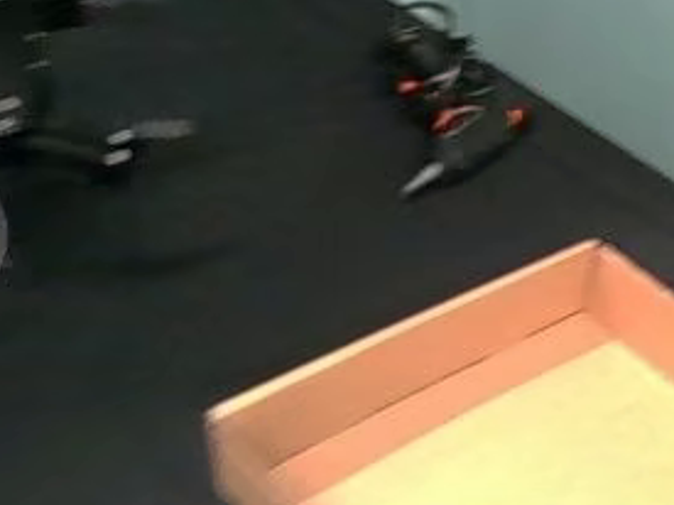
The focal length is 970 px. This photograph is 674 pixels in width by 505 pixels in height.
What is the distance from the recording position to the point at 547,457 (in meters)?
0.386

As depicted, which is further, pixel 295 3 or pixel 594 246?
pixel 295 3

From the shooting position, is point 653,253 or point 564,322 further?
point 653,253

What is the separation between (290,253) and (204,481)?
0.507 ft

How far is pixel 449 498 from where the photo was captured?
36.8 centimetres

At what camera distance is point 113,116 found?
60.3 cm

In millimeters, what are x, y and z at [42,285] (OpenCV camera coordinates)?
(-136, 17, 471)

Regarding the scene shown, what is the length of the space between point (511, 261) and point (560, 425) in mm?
121

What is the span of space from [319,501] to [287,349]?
0.091 metres

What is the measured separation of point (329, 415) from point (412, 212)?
17.7cm

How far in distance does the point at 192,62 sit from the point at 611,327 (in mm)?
351

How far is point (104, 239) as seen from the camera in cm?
50.4

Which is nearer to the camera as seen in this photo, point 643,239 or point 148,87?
point 643,239

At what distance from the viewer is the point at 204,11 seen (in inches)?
28.84

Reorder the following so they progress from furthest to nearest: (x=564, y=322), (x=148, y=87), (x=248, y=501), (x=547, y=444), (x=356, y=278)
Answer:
(x=148, y=87), (x=356, y=278), (x=564, y=322), (x=547, y=444), (x=248, y=501)

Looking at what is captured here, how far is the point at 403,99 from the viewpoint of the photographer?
635mm

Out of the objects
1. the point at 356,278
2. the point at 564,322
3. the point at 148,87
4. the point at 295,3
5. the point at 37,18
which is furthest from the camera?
the point at 295,3

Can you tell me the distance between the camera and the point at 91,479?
377mm

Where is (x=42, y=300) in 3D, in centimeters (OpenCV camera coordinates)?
(-13.4, 2.3, 46.3)

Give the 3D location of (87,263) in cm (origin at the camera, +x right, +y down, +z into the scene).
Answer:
(-11.9, 0.6, 48.7)

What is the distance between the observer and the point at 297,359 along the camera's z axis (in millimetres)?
434

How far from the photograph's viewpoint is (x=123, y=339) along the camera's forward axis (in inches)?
17.41

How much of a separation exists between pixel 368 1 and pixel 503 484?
1.583 ft
